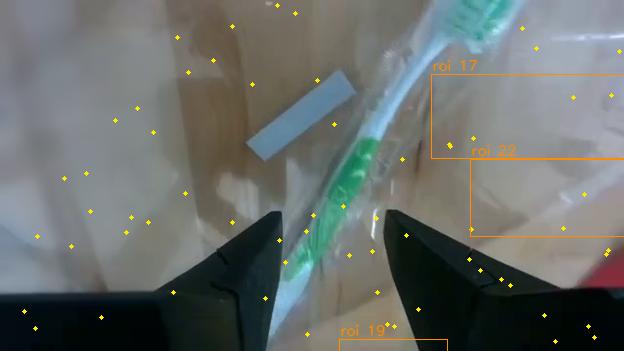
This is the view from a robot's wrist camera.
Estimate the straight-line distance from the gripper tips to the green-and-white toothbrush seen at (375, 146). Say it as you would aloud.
three centimetres
